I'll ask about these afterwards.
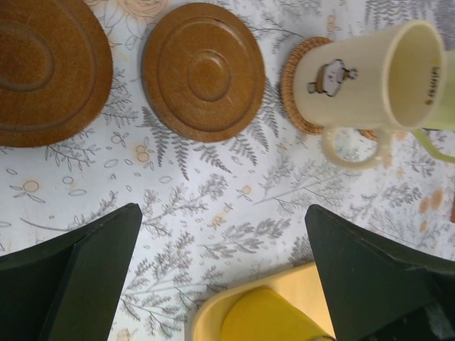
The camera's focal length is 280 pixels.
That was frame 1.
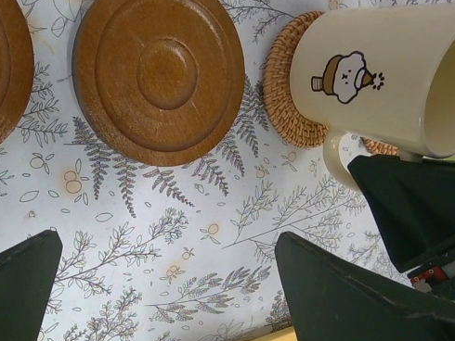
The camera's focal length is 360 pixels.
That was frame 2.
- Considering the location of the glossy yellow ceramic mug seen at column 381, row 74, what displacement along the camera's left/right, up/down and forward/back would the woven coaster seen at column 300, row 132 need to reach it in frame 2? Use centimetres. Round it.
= 2 right / 2 up / 8 back
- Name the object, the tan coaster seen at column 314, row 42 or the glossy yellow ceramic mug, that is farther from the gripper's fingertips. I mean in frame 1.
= tan coaster
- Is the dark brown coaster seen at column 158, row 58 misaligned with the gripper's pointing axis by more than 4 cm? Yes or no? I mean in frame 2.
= No
